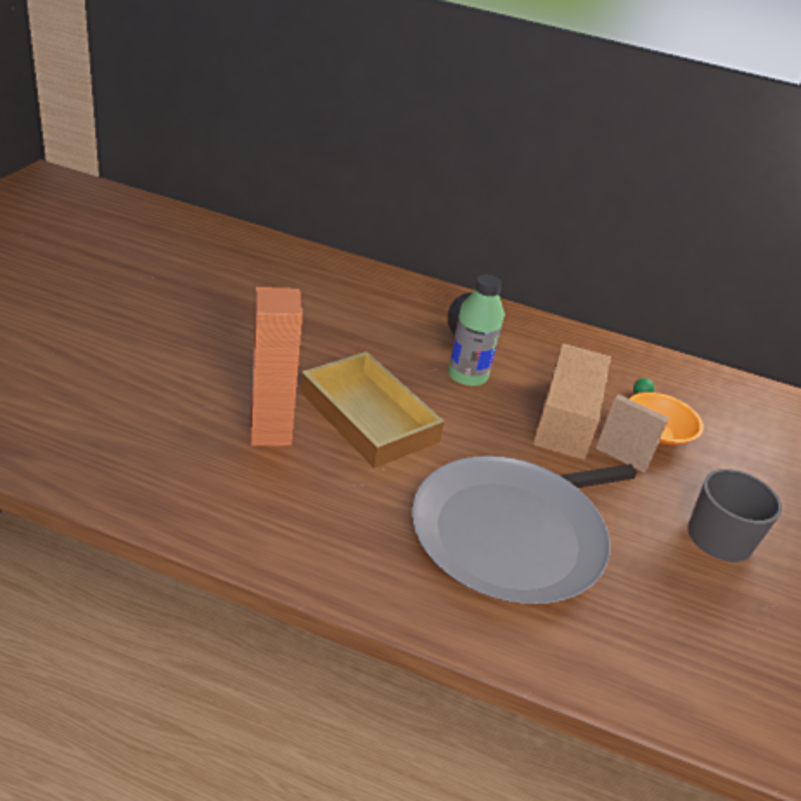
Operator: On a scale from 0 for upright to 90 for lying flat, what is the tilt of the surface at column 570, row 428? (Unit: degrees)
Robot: 0 degrees
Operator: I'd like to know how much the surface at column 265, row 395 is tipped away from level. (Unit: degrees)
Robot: 90 degrees
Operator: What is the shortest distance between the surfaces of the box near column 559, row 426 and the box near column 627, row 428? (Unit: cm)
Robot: 1.0 cm
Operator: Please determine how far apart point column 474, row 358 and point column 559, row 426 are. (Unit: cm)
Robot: 14.5 cm
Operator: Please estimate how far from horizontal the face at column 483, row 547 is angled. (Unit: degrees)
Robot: 0 degrees
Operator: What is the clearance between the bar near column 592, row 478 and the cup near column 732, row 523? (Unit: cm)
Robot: 7.5 cm
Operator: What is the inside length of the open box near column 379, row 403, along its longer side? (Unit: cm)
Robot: 14.2 cm
